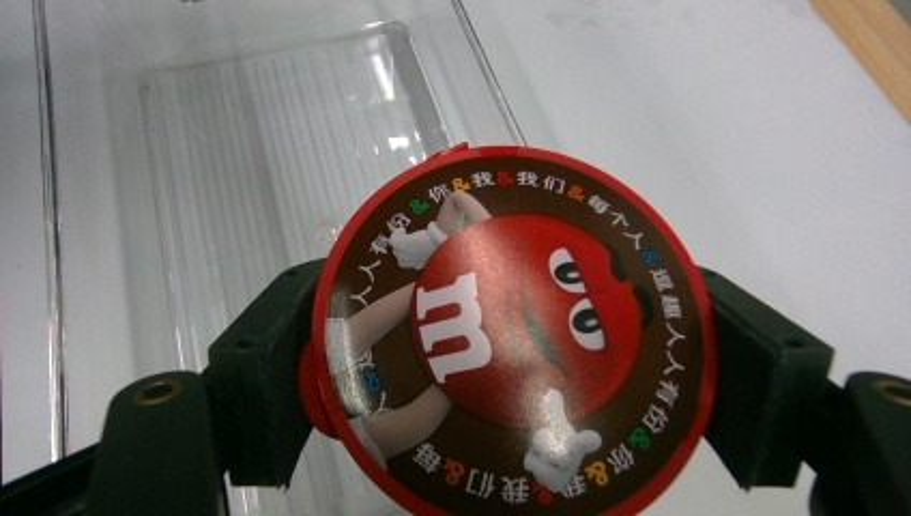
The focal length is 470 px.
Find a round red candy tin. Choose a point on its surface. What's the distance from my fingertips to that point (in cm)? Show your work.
Where the fingertips would meet: at (491, 293), depth ≈ 11.2 cm
Round red candy tin: at (510, 360), depth ≈ 7.8 cm
Ahead = object depth − fingertip depth = 7.8 − 11.2 = -3.4 cm
Right of the fingertips ≈ 0.0 cm
Down from the fingertips ≈ 0.9 cm
Straight-line distance = √(ahead² + right² + down²) = √((-3.4)² + 0.0² + 0.9²) = 3.5 cm
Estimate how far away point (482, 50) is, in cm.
28.0
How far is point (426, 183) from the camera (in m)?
0.09
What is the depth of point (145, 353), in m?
0.20
